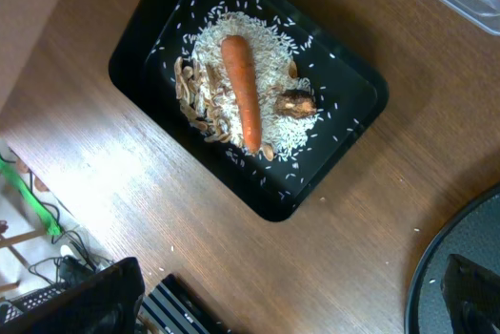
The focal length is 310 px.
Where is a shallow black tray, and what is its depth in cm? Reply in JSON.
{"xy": [151, 43], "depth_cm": 37.0}
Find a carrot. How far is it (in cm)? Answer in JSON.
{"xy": [235, 51], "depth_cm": 31.8}
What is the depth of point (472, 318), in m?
0.082
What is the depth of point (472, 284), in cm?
8.0
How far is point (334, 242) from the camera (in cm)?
36.0
